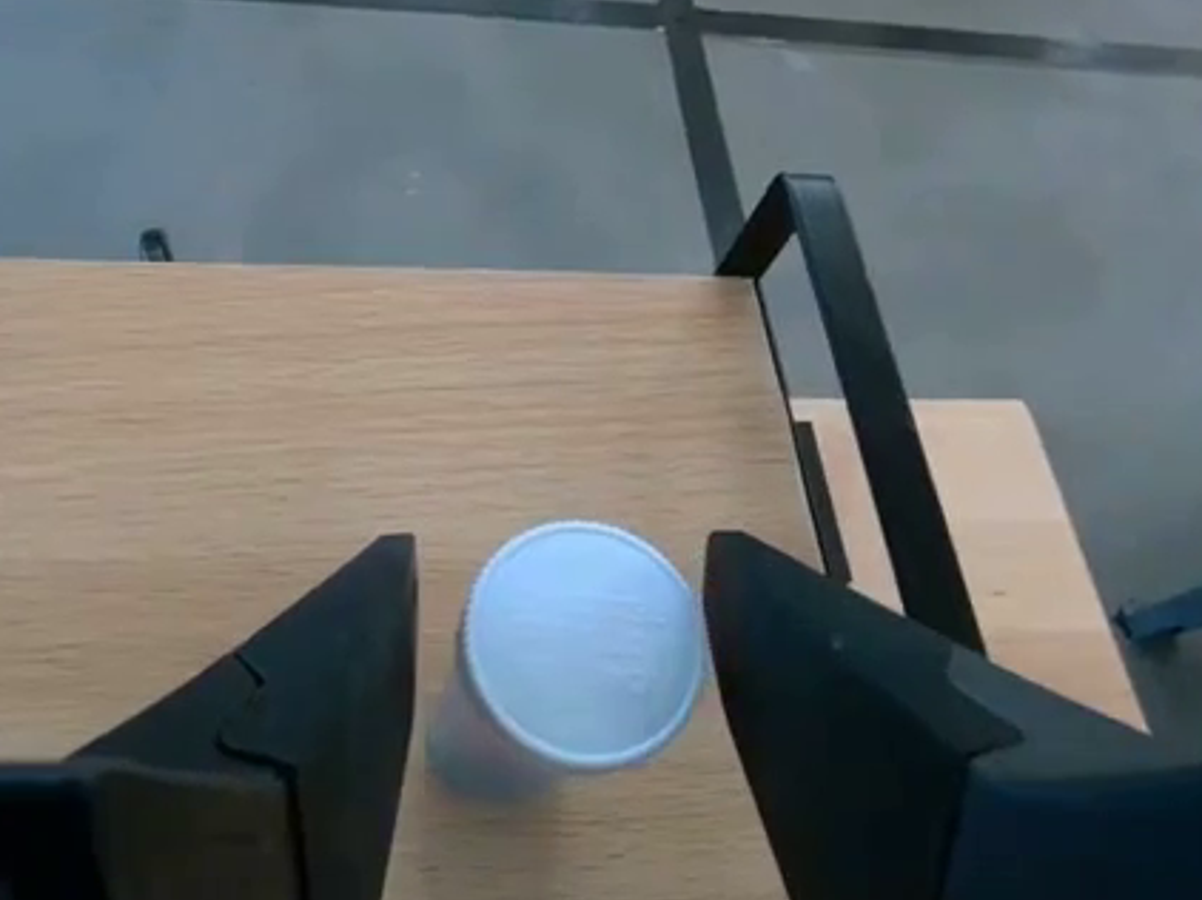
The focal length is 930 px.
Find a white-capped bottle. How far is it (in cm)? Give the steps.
Pixel: (582, 645)
Endpoints: (458, 635), (693, 705)
Apparent size = √((693 − 458)² + (705 − 635)²) = 245 px
True size ≈ 2.4 cm
Distance from the camera = focal length × true size ÷ apparent size = 930 × 2.4 ÷ 245 = 9.1 cm
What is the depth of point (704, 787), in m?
0.151
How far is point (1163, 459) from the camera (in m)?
1.398
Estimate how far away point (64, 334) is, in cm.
17.3
